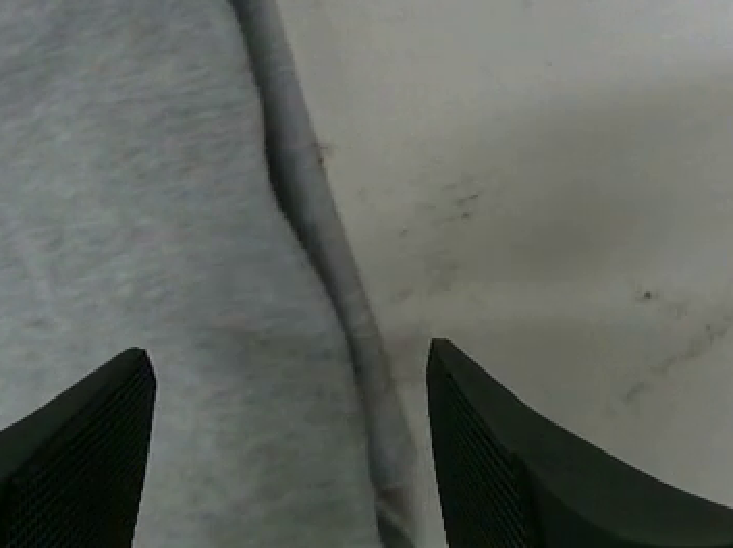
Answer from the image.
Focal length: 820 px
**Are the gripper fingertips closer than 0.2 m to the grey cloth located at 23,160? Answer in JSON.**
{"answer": true}

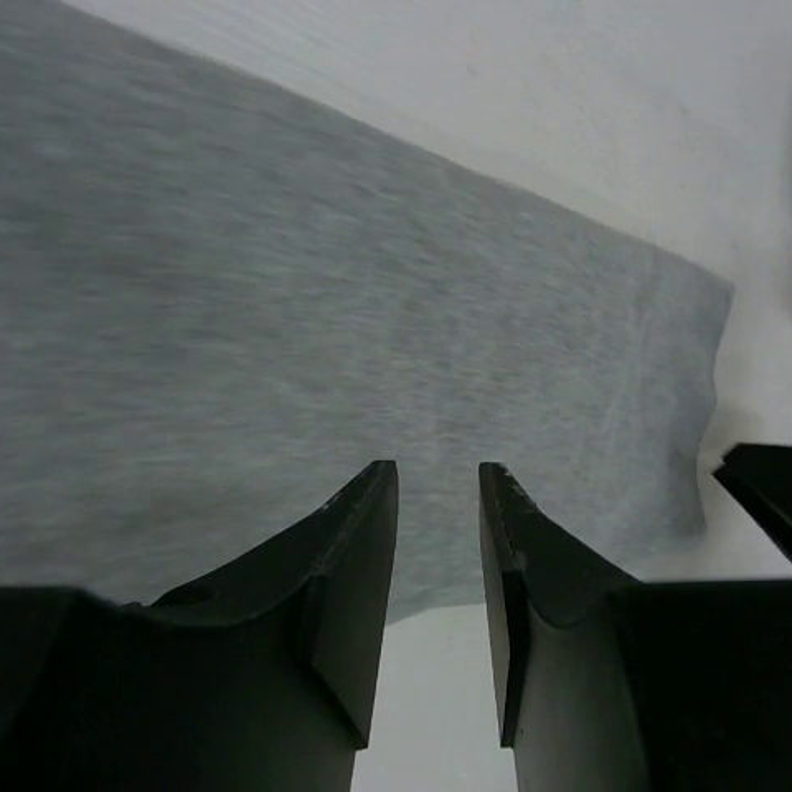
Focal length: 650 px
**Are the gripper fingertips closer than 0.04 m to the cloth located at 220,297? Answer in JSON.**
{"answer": false}

